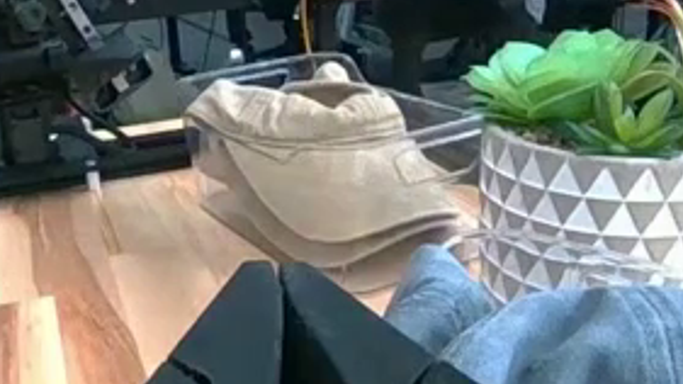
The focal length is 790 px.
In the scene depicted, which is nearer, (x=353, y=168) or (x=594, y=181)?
(x=594, y=181)

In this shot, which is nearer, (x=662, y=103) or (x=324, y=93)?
(x=662, y=103)

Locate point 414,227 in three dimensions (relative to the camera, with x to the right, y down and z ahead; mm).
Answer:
(46, 23, 551)

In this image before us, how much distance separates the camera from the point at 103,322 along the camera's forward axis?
0.496m

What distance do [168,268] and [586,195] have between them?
30.1cm

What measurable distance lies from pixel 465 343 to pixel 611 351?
0.037m

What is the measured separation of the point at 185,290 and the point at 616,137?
290 millimetres

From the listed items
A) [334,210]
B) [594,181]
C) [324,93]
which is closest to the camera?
[594,181]

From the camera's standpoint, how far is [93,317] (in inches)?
19.78

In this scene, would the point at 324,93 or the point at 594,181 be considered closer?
the point at 594,181

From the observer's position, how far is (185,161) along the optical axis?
78.8cm

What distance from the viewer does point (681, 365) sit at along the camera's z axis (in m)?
0.223

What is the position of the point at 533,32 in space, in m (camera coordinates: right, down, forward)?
(0.783, -0.671, 3.467)

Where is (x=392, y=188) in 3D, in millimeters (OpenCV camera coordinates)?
(32, -3, 551)

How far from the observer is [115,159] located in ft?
2.489

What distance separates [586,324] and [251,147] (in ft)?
1.196

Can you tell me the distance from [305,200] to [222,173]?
0.098 m

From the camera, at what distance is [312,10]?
2.823 metres

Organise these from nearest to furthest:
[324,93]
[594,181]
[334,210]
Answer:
[594,181] < [334,210] < [324,93]

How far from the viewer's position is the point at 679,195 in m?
0.385

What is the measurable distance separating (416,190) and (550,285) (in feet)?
0.514

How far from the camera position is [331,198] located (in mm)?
541

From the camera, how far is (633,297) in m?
0.246
